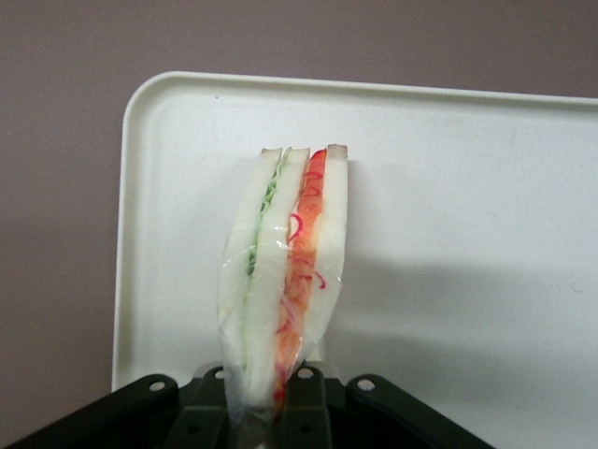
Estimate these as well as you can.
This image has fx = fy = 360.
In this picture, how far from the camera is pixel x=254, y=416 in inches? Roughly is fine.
~4in
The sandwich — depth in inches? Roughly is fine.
~6in
